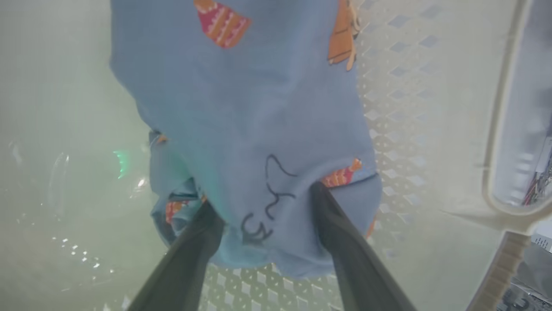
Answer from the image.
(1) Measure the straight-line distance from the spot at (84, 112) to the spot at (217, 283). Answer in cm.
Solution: 17.2 centimeters
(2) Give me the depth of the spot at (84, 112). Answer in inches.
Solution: 6.1 inches
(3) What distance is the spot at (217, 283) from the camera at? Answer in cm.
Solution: 17.2 centimeters
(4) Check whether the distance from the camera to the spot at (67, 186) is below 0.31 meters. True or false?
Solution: True
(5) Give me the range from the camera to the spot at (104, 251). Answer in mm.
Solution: 177 millimeters
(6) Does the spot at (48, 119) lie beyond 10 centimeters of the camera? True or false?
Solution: True
